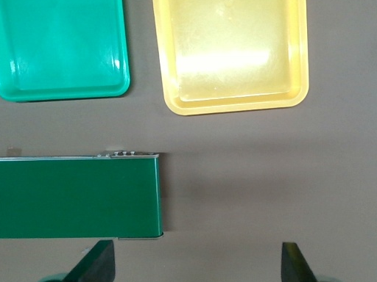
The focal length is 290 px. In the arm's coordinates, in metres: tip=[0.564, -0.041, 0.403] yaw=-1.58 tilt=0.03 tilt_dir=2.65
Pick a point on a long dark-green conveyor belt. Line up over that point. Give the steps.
Long dark-green conveyor belt: at (71, 197)
Spot straight below the gripper: (215, 147)
Error right in the picture ≈ -0.258 m
Error up in the picture ≈ -0.078 m
Picture right, in the arm's axes = (cos(yaw), sin(yaw)) = (cos(-1.58), sin(-1.58)) = (-0.009, -1.000)
Picture up, in the arm's axes = (-sin(yaw), cos(yaw)) = (1.000, -0.009)
Move = error right × picture right + error up × picture up = -0.258 × (-0.009, -1.000) + (-0.078) × (1.000, -0.009) = (-0.076, 0.259) m
New position = tip + move = (0.564, -0.041) + (-0.076, 0.259) = (0.488, 0.218) m
Length of the move = √((-0.076)² + 0.259²) = 0.270 m
Already lined up (within 0.02 m)? 0.270 ≥ 0.02, so no
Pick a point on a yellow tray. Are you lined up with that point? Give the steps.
Yellow tray: at (229, 38)
Spot straight below the gripper: (215, 147)
Error right in the picture ≈ 0.031 m
Error up in the picture ≈ 0.204 m
Picture right, in the arm's axes = (cos(yaw), sin(yaw)) = (cos(-1.58), sin(-1.58)) = (-0.009, -1.000)
Picture up, in the arm's axes = (-sin(yaw), cos(yaw)) = (1.000, -0.009)
Move = error right × picture right + error up × picture up = 0.031 × (-0.009, -1.000) + 0.204 × (1.000, -0.009) = (0.204, -0.033) m
New position = tip + move = (0.564, -0.041) + (0.204, -0.033) = (0.768, -0.074) m
Length of the move = √(0.204² + (-0.033)²) = 0.207 m
Lined up (within 0.02 m)? 0.207 ≥ 0.02, so no
